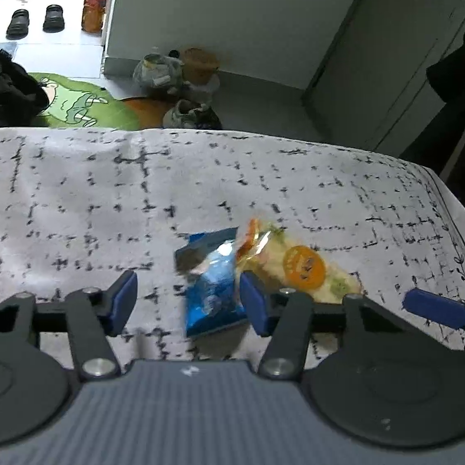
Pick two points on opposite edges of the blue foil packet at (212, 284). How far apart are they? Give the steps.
True span ≈ 5.8 cm
Endpoints: (204, 233), (219, 330)
Span in the image = √((219 - 204)² + (330 - 233)²) = 98 px
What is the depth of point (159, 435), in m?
0.04
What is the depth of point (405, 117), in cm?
81.7
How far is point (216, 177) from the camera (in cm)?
24.4
